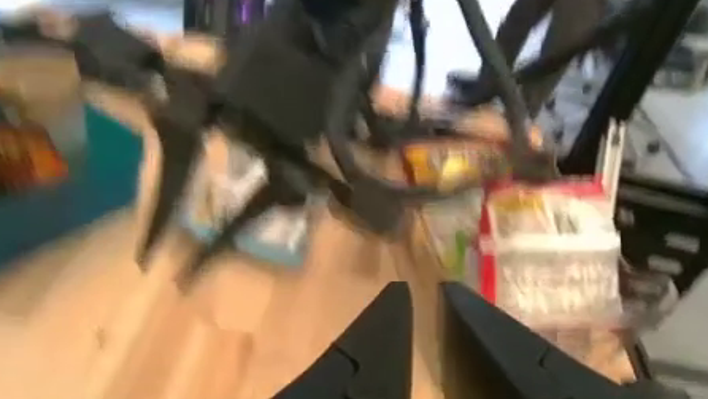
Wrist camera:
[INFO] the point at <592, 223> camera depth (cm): 37.3
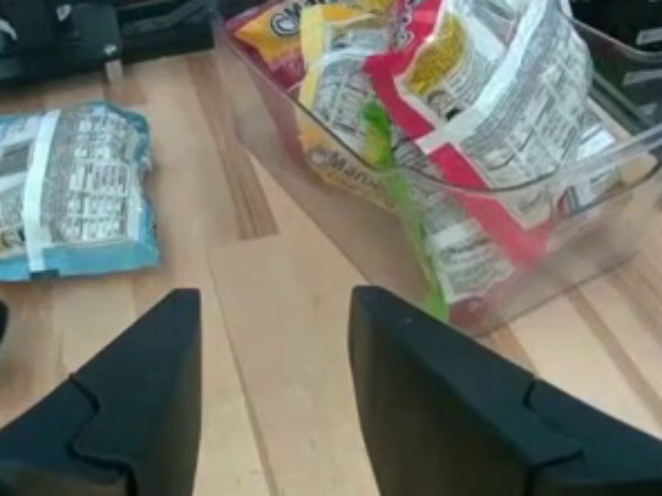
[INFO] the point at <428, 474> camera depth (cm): 8.2
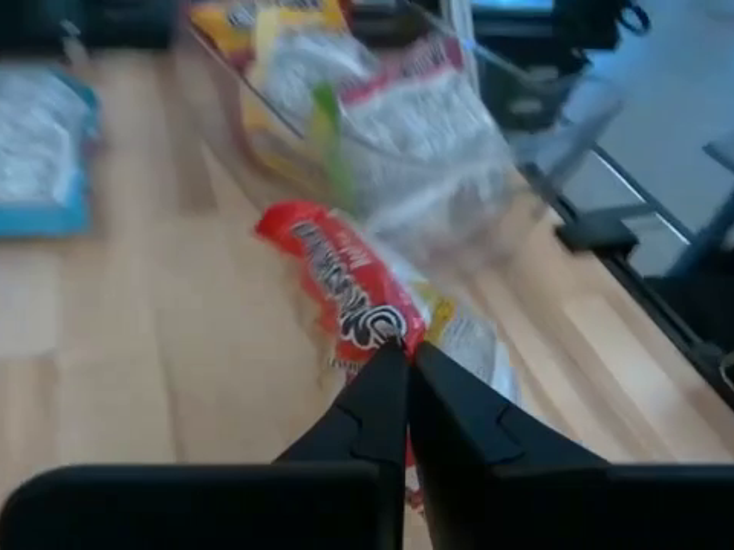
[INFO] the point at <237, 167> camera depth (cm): 33.5
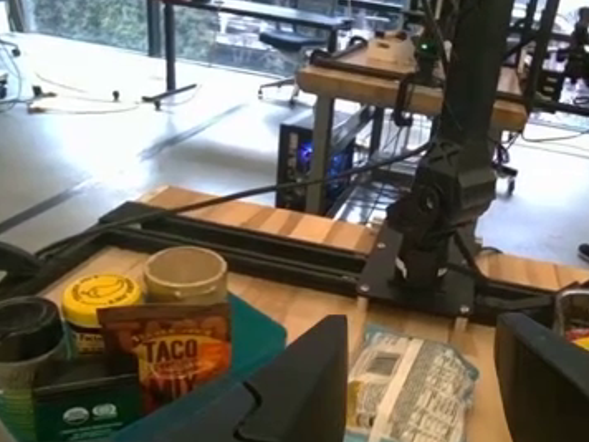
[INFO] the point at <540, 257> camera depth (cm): 252.7
